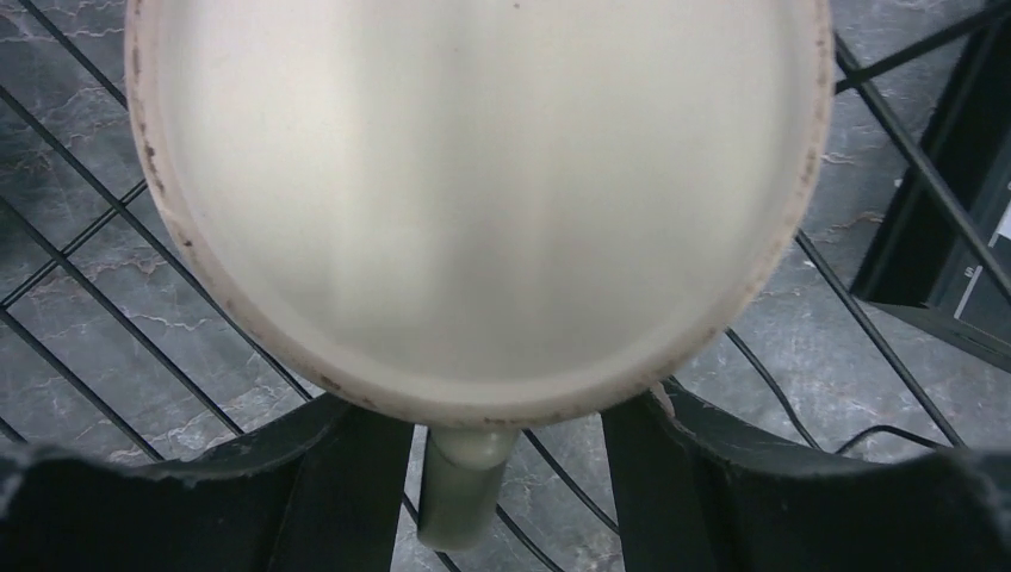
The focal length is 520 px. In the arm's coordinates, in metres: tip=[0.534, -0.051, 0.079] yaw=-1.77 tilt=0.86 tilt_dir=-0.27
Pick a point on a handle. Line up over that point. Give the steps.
Handle: pixel (465, 452)
Going straight down, the gripper lands at: (506, 351)
Gap right in the image ~ -0.013 m
Gap up in the image ~ -0.013 m
Image right, in the arm's axes = (cos(yaw), sin(yaw)) = (cos(-1.77), sin(-1.77)) = (-0.198, -0.980)
Image up, in the arm's axes = (-sin(yaw), cos(yaw)) = (0.980, -0.198)
Move = gap right * image right + gap up * image up = -0.013 * (-0.198, -0.980) + (-0.013) * (0.980, -0.198) = (-0.010, 0.015) m
Goal = tip + move = (0.534, -0.051) + (-0.010, 0.015) = (0.524, -0.036) m
Distance to move = sqrt((-0.010)**2 + 0.015**2) = 0.018 m
Lined up to begin with (within 0.02 m)? 0.018 < 0.02, so yes
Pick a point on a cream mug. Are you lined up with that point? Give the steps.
Cream mug: pixel (482, 185)
Going straight down, the gripper lands at: (506, 351)
Gap right in the image ~ -0.009 m
Gap up in the image ~ 0.036 m
Image right, in the arm's axes = (cos(yaw), sin(yaw)) = (cos(-1.77), sin(-1.77)) = (-0.198, -0.980)
Image up, in the arm's axes = (-sin(yaw), cos(yaw)) = (0.980, -0.198)
Move = gap right * image right + gap up * image up = -0.009 * (-0.198, -0.980) + 0.036 * (0.980, -0.198) = (0.037, 0.002) m
Goal = tip + move = (0.534, -0.051) + (0.037, 0.002) = (0.571, -0.049) m
Distance to move = sqrt(0.037**2 + 0.002**2) = 0.037 m
Lined up (within 0.02 m)? 0.037 >= 0.02, so no
